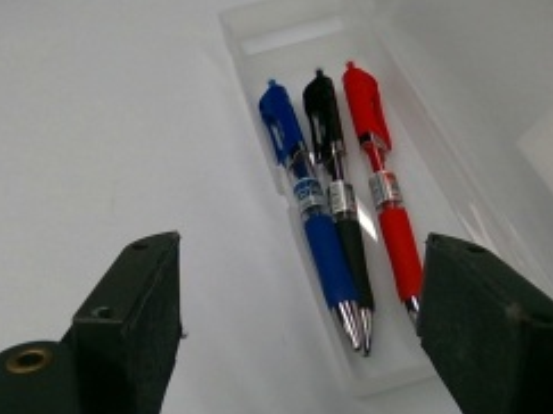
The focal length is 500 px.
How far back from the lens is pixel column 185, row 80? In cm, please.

about 27.3 cm

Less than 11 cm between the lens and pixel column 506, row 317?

yes

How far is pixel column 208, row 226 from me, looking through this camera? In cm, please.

about 21.8 cm

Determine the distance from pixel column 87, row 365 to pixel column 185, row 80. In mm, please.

about 226 mm

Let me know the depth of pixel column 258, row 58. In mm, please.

about 277 mm

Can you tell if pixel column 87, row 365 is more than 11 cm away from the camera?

no

